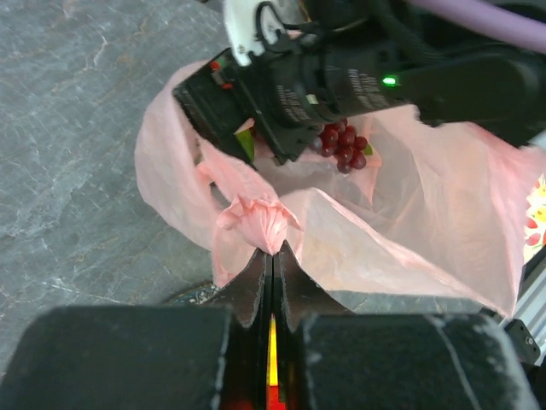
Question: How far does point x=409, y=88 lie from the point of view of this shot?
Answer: 16.6 centimetres

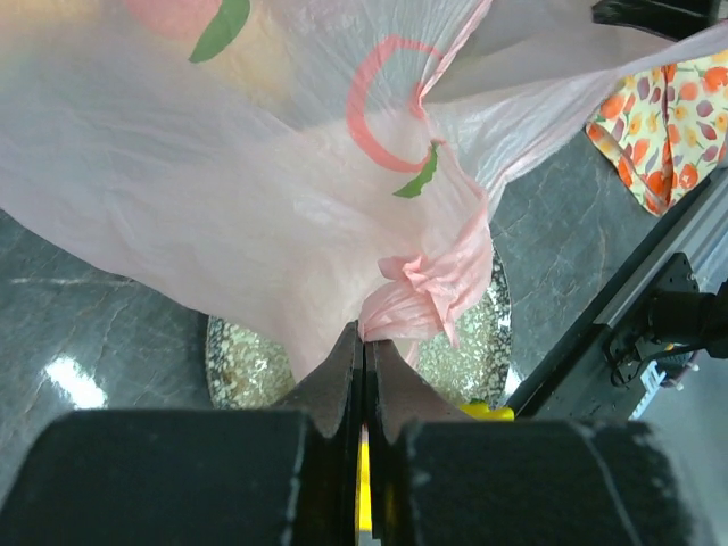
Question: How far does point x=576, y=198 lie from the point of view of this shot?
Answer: 49.7 centimetres

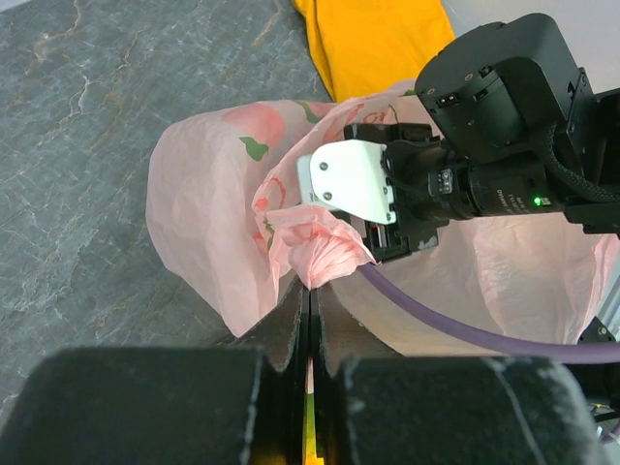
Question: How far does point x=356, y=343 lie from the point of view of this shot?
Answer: 8.2 centimetres

